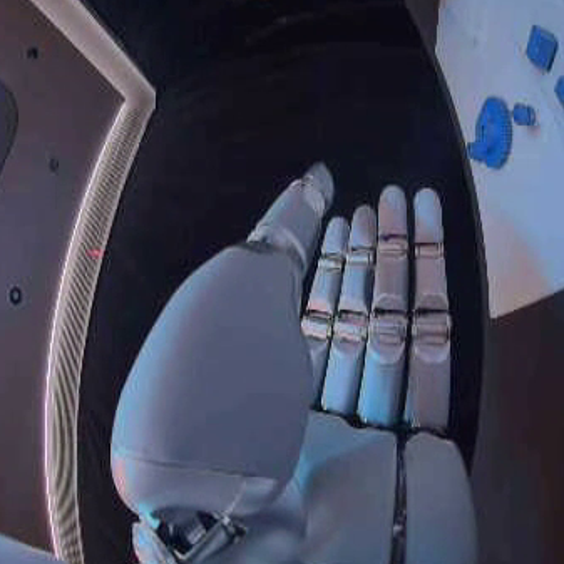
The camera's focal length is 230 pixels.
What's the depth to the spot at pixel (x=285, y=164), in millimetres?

Estimated at 804 millimetres.

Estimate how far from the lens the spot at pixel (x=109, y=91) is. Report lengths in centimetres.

The spot at pixel (x=109, y=91) sits about 119.1 centimetres away.

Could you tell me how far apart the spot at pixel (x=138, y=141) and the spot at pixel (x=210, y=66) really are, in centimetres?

Roughly 71.9 centimetres in a straight line.

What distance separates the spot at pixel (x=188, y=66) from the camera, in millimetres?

It's roughly 1416 millimetres from the lens.

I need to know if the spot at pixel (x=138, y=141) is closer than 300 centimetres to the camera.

Yes.

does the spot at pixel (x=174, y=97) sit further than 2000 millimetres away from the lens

No.

